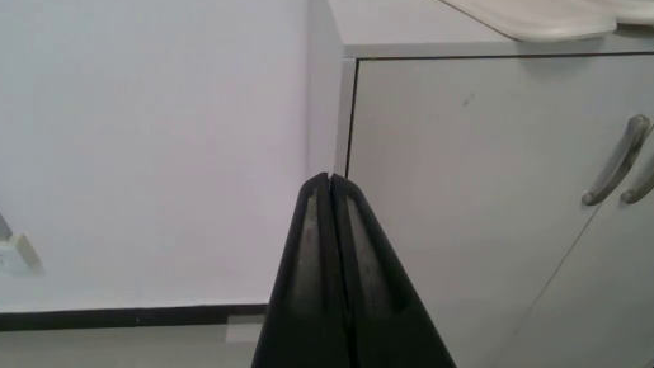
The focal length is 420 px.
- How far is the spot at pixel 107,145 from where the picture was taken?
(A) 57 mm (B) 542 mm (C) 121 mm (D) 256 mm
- B
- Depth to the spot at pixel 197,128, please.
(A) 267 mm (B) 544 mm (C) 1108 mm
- B
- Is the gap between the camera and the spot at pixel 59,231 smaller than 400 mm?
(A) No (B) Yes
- A
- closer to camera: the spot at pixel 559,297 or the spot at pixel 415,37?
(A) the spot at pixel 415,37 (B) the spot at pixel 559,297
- A
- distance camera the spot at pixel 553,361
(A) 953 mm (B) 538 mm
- B
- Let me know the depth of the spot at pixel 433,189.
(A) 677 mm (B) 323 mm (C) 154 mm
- B
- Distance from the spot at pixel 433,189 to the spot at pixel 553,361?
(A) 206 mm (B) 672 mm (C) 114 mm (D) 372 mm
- D
